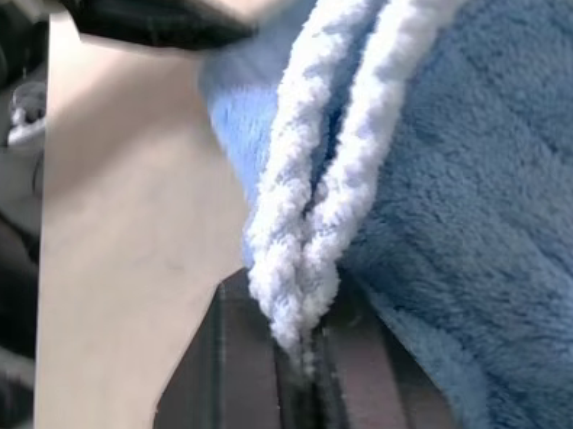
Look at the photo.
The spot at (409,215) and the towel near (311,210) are two centimetres apart.
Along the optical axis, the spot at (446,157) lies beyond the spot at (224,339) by two centimetres.
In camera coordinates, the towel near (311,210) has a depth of seven centimetres.
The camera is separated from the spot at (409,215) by nine centimetres.
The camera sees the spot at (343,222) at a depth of seven centimetres.
